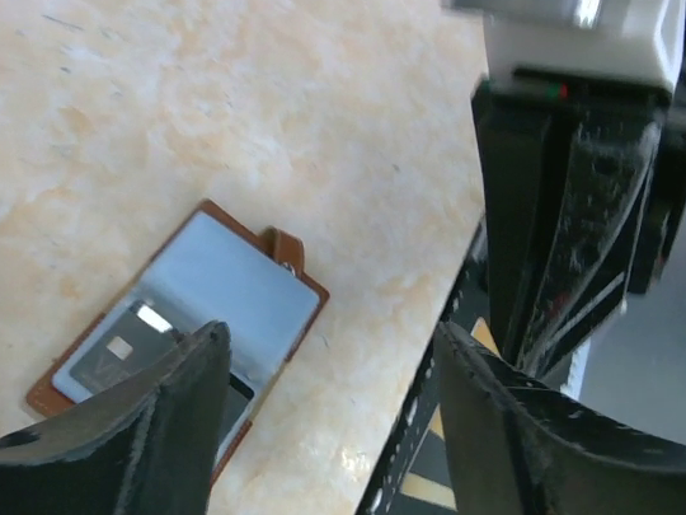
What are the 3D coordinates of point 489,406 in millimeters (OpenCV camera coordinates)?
(25, 25, 93)

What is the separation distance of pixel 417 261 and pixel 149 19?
265 millimetres

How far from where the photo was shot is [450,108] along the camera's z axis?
1.691 feet

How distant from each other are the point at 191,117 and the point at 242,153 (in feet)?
0.14

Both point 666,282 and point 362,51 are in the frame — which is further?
point 666,282

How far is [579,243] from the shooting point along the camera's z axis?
186 mm

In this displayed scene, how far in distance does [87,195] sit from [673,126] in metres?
0.30

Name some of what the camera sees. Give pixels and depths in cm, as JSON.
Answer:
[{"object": "dark card", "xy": [111, 355], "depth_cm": 28.3}]

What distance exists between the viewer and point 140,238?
32.7 cm

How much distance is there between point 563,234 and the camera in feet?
0.62

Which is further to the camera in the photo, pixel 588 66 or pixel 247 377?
pixel 247 377

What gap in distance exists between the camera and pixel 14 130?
31.7cm

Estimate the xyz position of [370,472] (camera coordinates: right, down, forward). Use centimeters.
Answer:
(1.7, 13.3, 33.6)

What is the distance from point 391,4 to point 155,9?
24.0cm

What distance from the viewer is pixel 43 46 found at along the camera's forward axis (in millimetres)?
348

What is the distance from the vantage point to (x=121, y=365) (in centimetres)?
28.3

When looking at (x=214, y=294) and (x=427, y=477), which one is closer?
(x=214, y=294)

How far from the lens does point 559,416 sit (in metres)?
0.09
